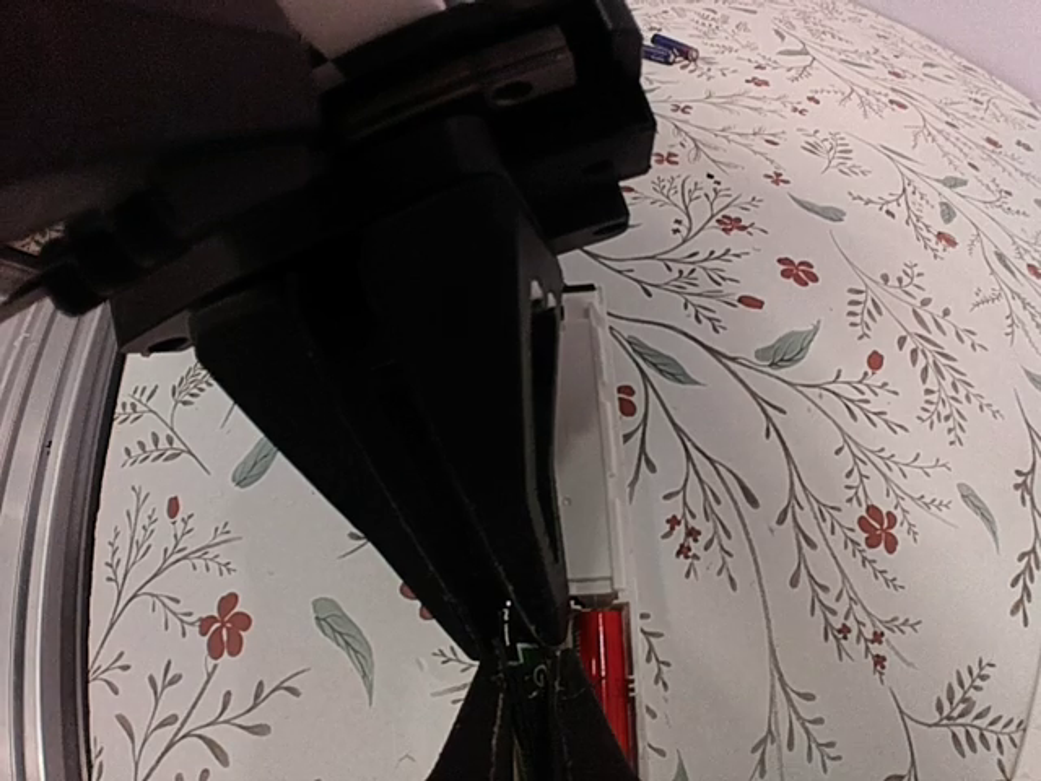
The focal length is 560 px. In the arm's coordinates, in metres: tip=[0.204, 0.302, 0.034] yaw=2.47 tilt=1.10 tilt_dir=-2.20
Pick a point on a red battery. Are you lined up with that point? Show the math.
Red battery: at (602, 641)
Going straight down, the gripper lands at: (530, 670)
Gap right in the picture ≈ 0.014 m
Gap up in the picture ≈ 0.006 m
Picture right, in the arm's axes = (cos(yaw), sin(yaw)) = (cos(2.47), sin(2.47)) = (-0.783, 0.622)
Picture up, in the arm's axes = (-sin(yaw), cos(yaw)) = (-0.622, -0.783)
Move = gap right × picture right + gap up × picture up = 0.014 × (-0.783, 0.622) + 0.006 × (-0.622, -0.783) = (-0.015, 0.004) m
Goal = tip + move = (0.204, 0.302) + (-0.015, 0.004) = (0.189, 0.306) m
Length of the move = √((-0.015)² + 0.004²) = 0.016 m
Lined up (within 0.02 m)? 0.016 < 0.02, so yes
